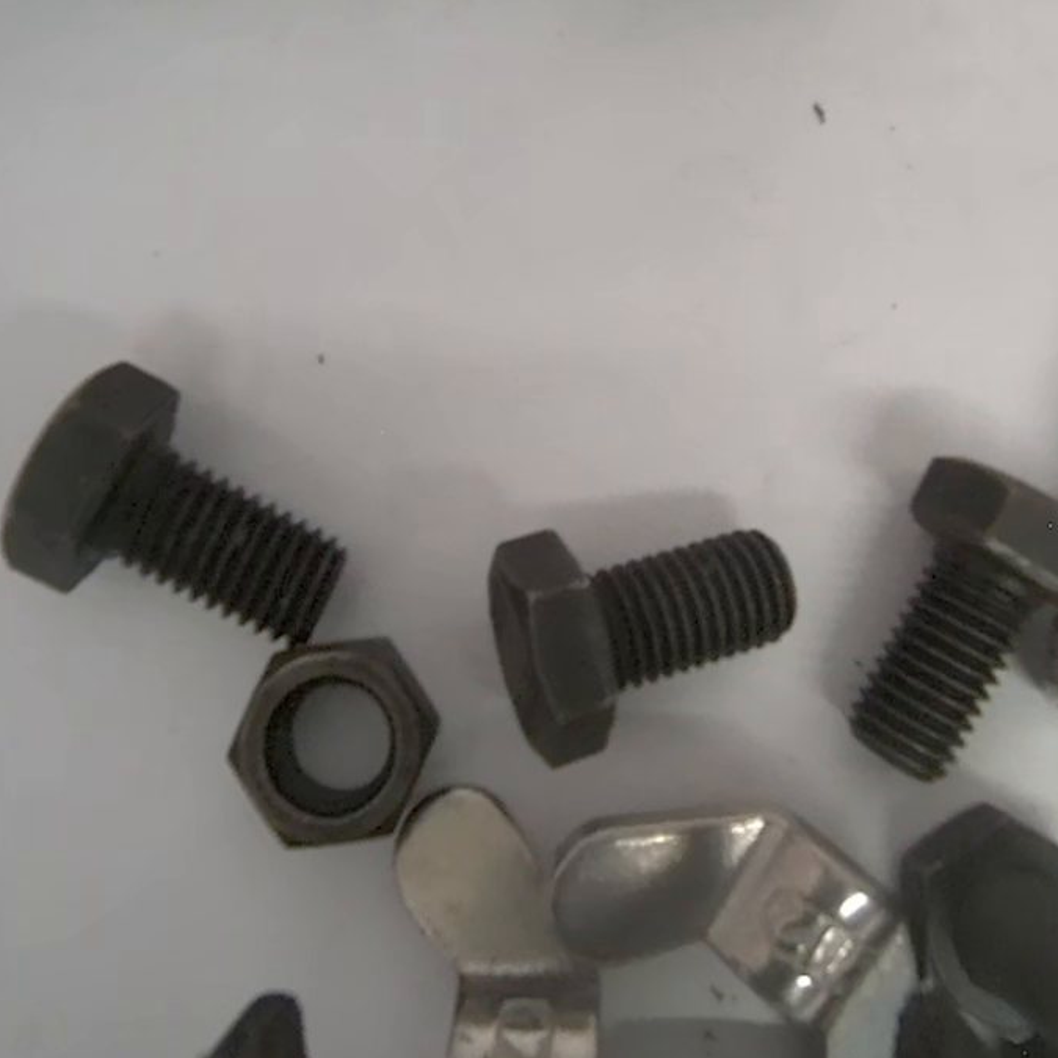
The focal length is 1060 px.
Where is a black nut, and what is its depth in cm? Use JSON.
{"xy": [322, 815], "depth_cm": 11.7}
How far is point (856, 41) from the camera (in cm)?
14.4
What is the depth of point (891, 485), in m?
0.138
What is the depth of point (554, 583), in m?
0.113
